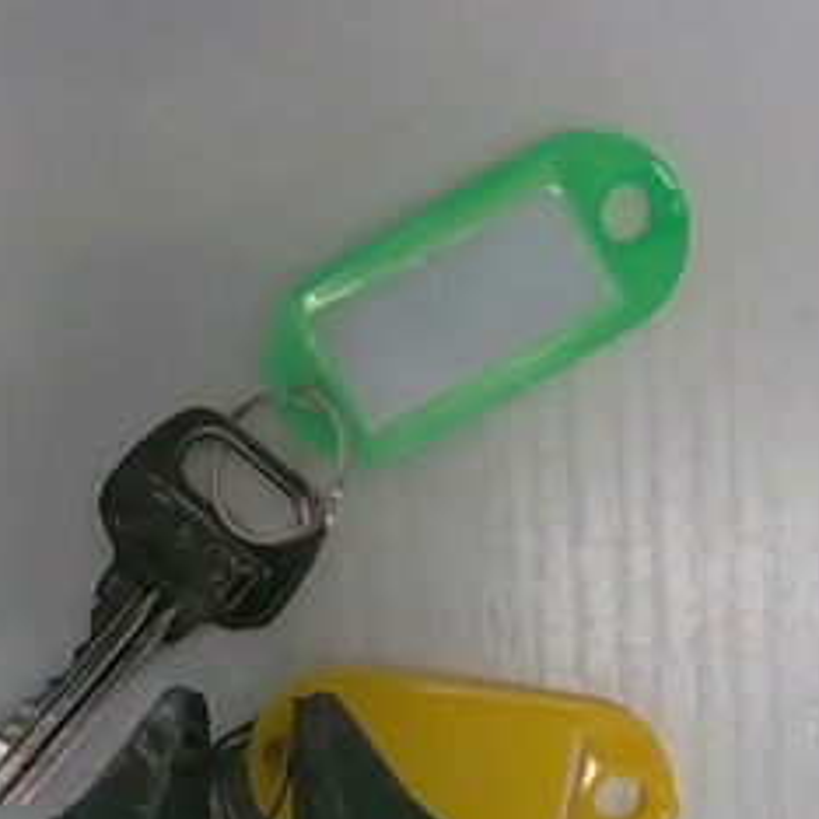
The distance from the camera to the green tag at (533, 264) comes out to 148mm.
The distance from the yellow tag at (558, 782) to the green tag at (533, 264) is 58mm.
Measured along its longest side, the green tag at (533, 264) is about 49mm.
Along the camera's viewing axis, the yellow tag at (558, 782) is 156mm out.
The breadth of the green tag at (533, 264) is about 23mm.
